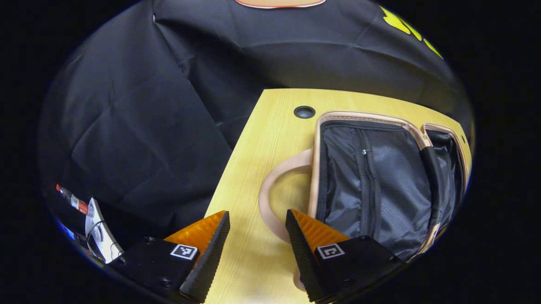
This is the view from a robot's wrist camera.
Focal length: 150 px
Input: farther from camera: the suitcase handle seen at (x=265, y=196) or the surface at (x=190, y=89)?
Output: surface at (x=190, y=89)
Input: Let me know the depth of the surface at (x=214, y=47). I need it in centimeters. No need to be exact.
Output: 29
Input: Give the depth of the surface at (x=223, y=58) relative to the camera. I need it in centimeters. No need to be exact.
Output: 32
